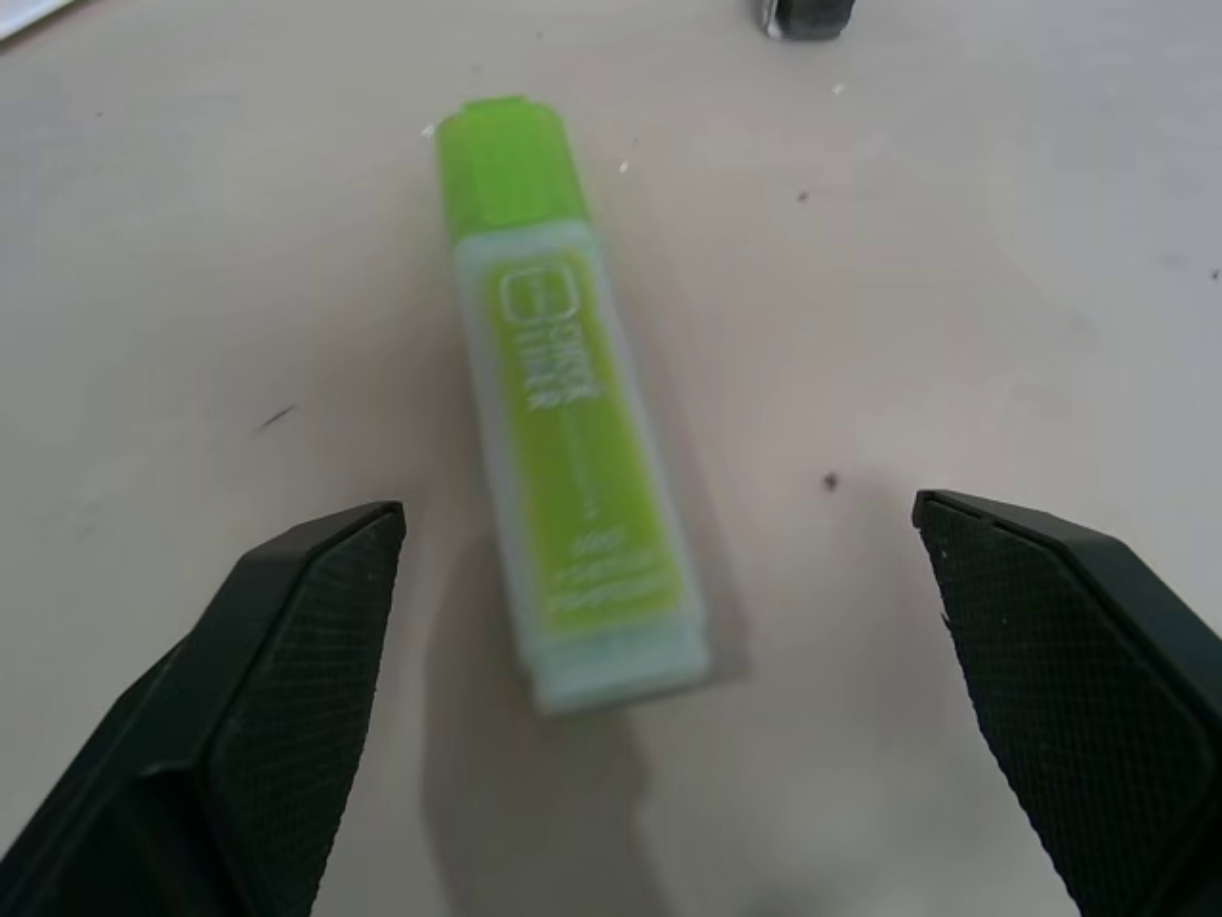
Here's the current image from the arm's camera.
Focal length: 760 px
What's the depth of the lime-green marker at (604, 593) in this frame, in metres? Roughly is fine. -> The depth is 0.09 metres.
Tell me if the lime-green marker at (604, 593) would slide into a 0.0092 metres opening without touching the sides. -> No
